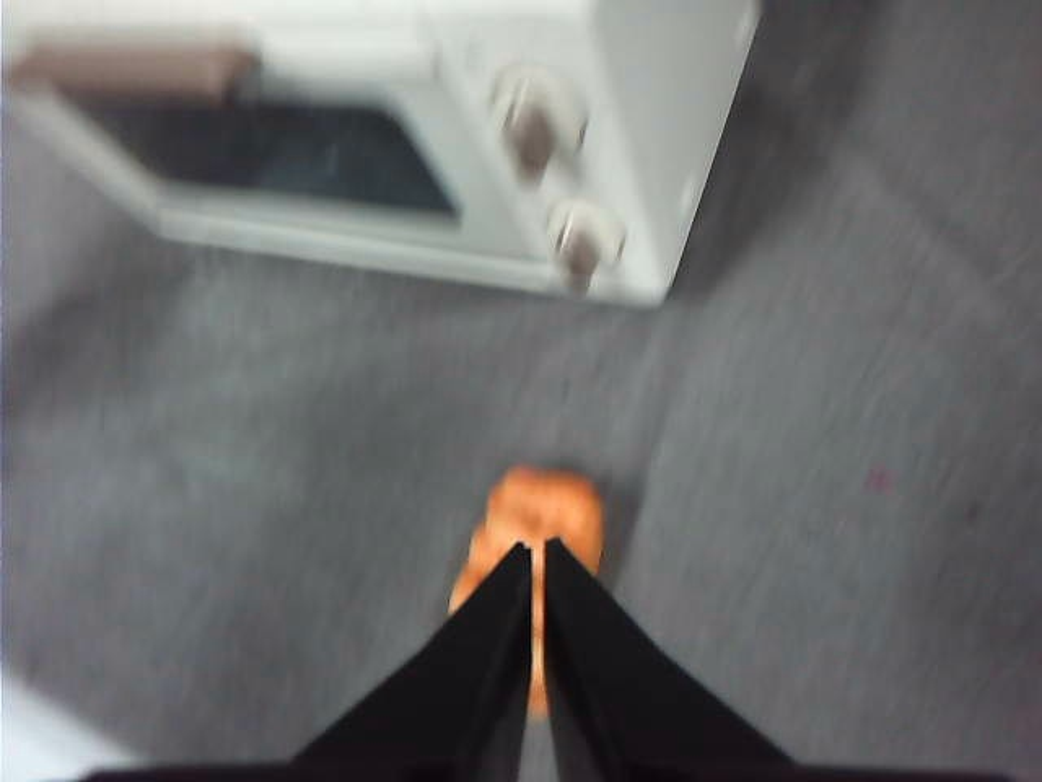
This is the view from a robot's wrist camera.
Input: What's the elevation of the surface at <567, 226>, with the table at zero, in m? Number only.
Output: 0.089
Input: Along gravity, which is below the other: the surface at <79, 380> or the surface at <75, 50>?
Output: surface at <79, 380>
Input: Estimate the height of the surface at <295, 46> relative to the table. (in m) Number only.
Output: 0.179
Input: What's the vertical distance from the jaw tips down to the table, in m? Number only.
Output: 0.224
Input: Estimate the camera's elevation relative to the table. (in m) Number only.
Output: 0.343
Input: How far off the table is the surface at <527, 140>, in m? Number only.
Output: 0.149
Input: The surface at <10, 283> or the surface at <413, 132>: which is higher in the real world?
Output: surface at <413, 132>
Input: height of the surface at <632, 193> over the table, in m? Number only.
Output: 0.110
